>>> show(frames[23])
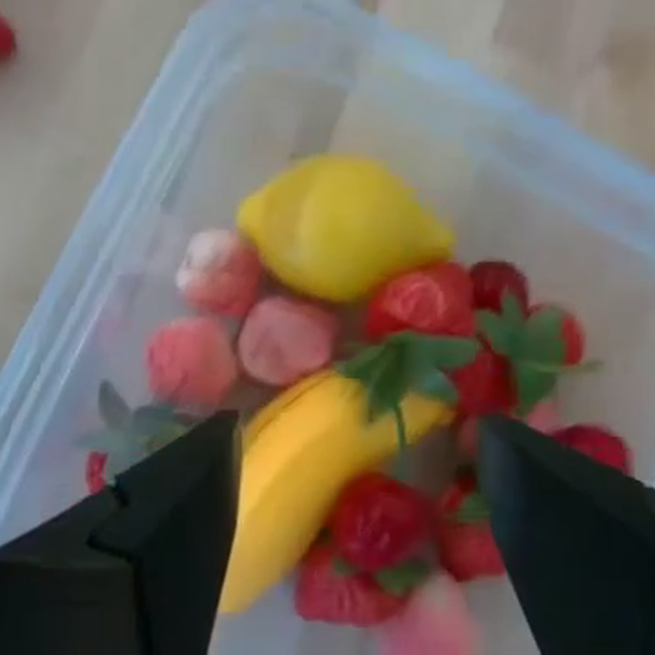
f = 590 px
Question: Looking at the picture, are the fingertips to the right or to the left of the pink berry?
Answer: right

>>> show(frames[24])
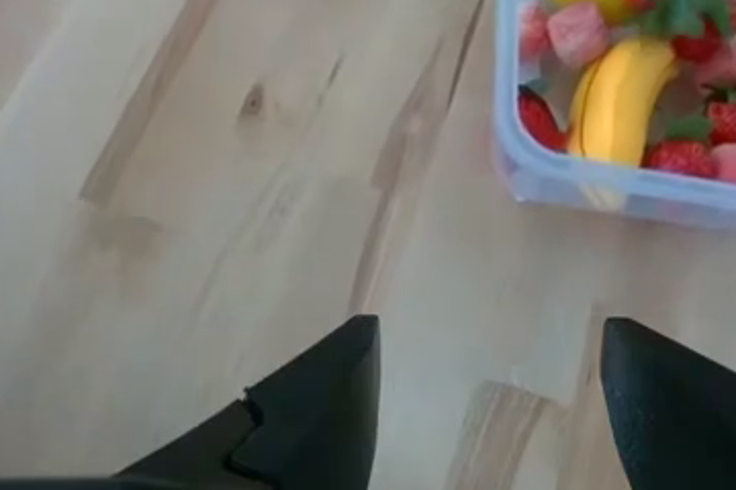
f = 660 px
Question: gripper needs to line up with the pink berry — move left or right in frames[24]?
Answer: right

